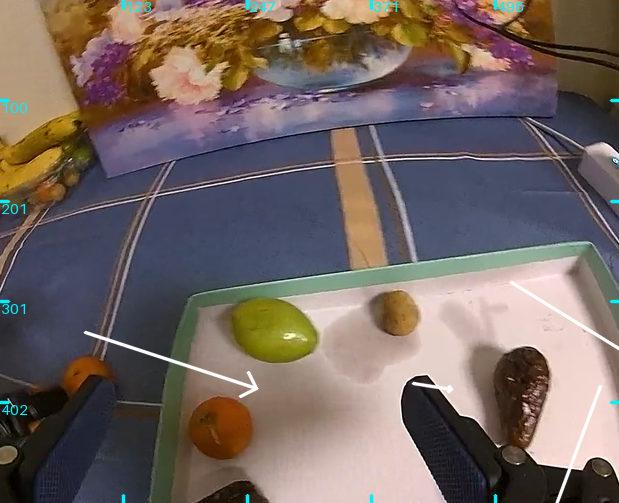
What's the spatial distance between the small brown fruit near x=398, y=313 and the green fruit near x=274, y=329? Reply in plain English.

About 0.073 m apart.

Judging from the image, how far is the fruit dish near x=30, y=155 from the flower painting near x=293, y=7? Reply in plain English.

The distance is about 0.404 m.

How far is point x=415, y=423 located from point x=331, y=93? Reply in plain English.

About 0.348 m apart.

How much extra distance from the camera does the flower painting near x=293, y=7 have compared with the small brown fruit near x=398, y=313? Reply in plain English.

About 0.102 m.

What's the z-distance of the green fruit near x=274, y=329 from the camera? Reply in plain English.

Roughly 0.197 m from the viewpoint.

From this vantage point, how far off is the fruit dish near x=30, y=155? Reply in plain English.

About 0.392 m.

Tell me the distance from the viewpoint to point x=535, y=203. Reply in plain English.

Approximately 0.273 m.

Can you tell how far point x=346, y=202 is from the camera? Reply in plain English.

About 0.299 m from the camera.

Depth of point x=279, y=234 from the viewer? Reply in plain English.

Somewhere near 0.287 m.

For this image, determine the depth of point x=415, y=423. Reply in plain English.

Its depth is about 0.097 m.

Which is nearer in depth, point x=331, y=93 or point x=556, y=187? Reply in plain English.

Point x=556, y=187 is nearer.

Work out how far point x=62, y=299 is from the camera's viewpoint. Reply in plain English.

Looks like 0.283 m.

